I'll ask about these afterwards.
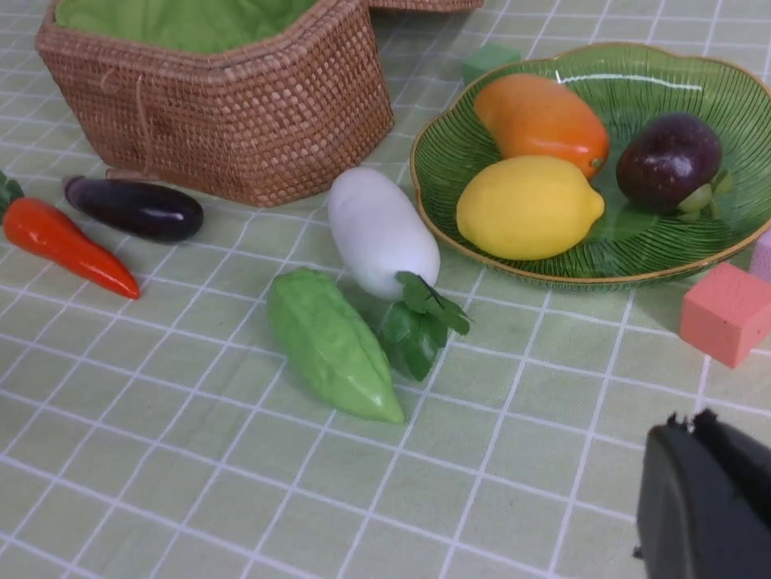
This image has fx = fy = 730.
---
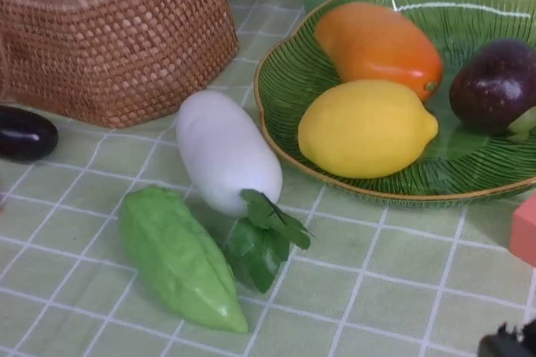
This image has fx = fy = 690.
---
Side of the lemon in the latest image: right.
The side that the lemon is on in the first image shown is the right.
